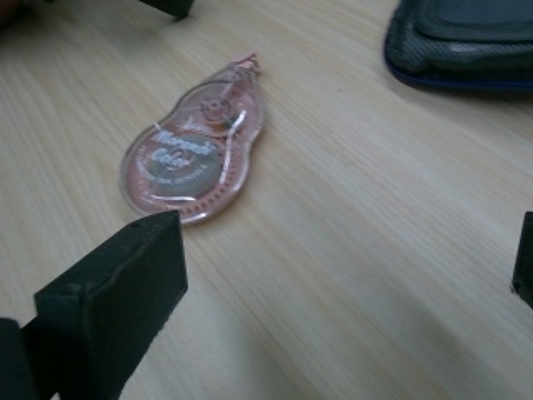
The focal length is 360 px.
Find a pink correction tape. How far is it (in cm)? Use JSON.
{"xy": [187, 157], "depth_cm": 14.9}
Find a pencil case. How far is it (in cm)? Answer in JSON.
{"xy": [462, 44], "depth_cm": 16.0}
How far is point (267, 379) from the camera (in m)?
0.12
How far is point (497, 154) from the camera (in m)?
0.15
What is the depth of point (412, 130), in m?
0.16
